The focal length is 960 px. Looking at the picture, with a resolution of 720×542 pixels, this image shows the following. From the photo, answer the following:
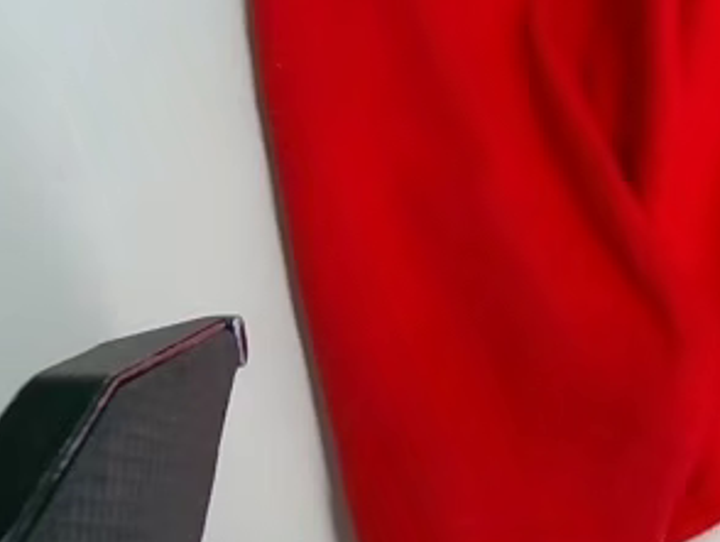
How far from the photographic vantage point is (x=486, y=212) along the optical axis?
0.167 meters

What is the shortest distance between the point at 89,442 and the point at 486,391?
0.090m

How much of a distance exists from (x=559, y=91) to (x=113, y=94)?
0.082 m

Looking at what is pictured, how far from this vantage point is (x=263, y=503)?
147 millimetres

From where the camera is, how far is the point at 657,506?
13.7 cm

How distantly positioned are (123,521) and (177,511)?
0.55 inches

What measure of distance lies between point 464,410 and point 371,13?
0.276 ft

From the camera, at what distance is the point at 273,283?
6.51 inches

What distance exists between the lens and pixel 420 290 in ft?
0.529

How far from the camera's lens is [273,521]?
0.477 ft

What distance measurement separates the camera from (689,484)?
142mm

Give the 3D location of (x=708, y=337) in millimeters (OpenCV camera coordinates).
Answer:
(58, 11, 152)

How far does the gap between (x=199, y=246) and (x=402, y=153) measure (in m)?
0.039

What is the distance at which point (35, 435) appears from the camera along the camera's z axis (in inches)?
2.80

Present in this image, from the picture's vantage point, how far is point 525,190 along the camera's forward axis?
0.554ft

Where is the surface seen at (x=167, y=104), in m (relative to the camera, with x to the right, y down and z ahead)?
(-0.034, -0.031, 0.186)

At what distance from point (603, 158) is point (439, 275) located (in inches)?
1.49

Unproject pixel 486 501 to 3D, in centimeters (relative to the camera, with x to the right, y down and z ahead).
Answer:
(1.9, 3.4, 14.1)
